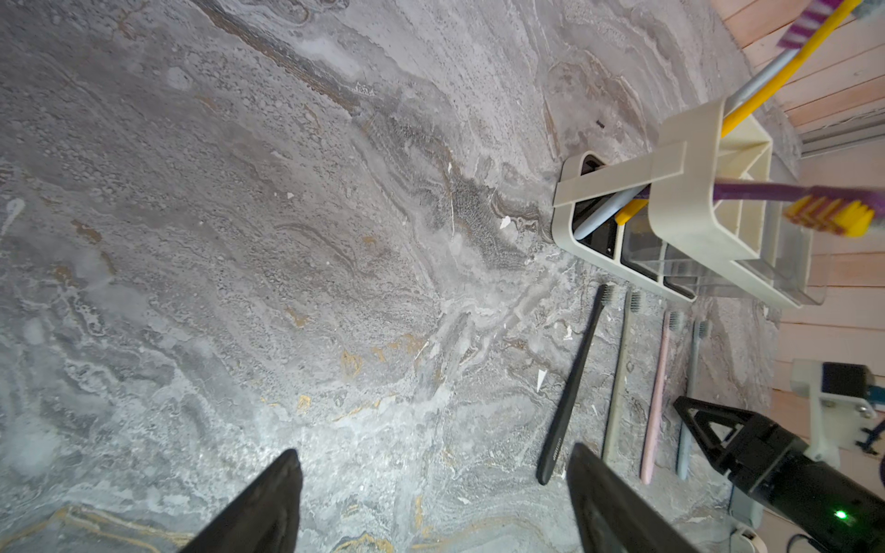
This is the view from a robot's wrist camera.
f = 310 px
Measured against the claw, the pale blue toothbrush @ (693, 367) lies right.
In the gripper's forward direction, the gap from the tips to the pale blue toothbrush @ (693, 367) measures 9.3 inches.
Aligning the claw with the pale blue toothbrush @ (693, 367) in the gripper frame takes 12.8 inches right and 6.9 inches down.
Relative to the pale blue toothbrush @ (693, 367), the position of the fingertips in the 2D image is lower.
